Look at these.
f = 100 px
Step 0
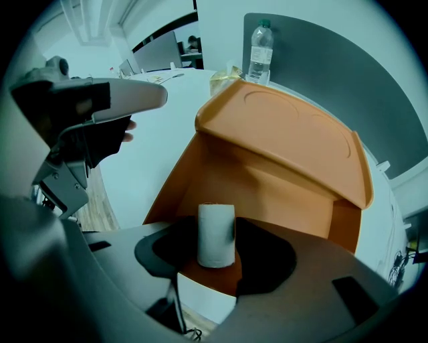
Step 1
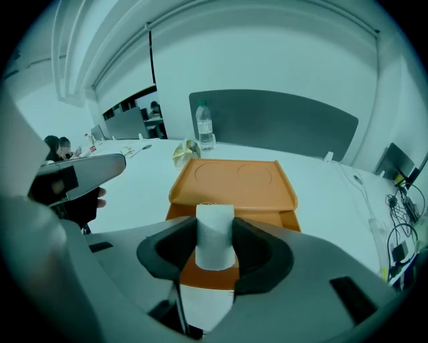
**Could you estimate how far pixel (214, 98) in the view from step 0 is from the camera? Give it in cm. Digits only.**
11.4

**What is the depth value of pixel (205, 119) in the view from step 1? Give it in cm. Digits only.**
39.2

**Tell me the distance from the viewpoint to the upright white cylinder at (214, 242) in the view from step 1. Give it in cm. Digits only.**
9.1

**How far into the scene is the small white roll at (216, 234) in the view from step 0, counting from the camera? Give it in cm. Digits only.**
9.0

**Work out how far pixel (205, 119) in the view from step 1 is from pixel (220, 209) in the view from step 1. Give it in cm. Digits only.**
38.2

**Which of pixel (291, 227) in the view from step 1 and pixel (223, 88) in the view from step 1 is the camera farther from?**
pixel (223, 88) in the view from step 1

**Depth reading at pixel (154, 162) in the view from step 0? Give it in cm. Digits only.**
17.9

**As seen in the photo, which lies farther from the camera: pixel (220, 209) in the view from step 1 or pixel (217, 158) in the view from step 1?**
pixel (217, 158) in the view from step 1

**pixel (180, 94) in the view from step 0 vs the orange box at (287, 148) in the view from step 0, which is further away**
pixel (180, 94) in the view from step 0

